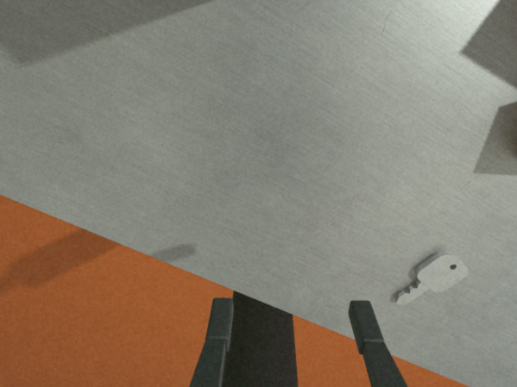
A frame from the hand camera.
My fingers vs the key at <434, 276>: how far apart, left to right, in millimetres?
The off-center distance of the key at <434, 276> from the gripper centerline is 92 mm right.
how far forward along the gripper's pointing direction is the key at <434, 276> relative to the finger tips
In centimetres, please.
Projected onto the approach axis, the distance from the fingertips to the key at <434, 276> comes to 6.3 cm.
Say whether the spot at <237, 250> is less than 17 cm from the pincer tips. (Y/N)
Y
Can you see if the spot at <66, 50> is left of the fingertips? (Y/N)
Y
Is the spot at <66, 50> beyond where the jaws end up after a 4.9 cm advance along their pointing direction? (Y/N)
Y
